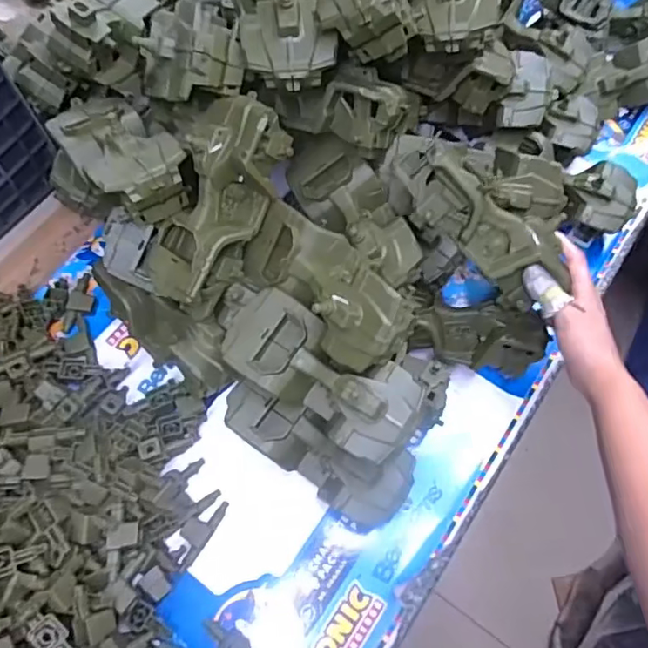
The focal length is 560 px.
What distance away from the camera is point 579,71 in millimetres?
609

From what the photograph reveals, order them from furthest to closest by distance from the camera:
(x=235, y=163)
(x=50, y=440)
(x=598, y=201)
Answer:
1. (x=598, y=201)
2. (x=50, y=440)
3. (x=235, y=163)

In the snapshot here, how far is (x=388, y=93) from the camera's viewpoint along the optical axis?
0.466 meters

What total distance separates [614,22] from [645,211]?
0.886 ft

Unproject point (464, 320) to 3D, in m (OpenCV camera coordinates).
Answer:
(0.138, -0.005, 0.539)

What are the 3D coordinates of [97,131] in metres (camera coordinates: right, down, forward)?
(-0.207, -0.177, 0.514)

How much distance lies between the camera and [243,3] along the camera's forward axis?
496mm

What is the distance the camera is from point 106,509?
49.0 centimetres

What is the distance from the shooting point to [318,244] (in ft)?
1.544

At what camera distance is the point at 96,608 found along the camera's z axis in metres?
0.459

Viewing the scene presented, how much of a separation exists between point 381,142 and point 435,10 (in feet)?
0.377

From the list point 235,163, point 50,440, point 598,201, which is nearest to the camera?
point 235,163

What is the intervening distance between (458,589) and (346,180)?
3.390 feet

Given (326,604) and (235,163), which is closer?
(235,163)

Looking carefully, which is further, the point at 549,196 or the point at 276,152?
the point at 549,196

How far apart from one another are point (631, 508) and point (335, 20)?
0.415 m

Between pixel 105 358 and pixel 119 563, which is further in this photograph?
pixel 105 358

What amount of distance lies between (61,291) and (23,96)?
0.650 feet

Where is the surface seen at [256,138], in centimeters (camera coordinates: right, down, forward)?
(-5.2, -14.6, 43.4)

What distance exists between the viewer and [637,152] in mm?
701

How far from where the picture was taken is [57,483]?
0.496 meters

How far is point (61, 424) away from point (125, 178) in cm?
23.8

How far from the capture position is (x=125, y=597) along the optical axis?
48.1 cm
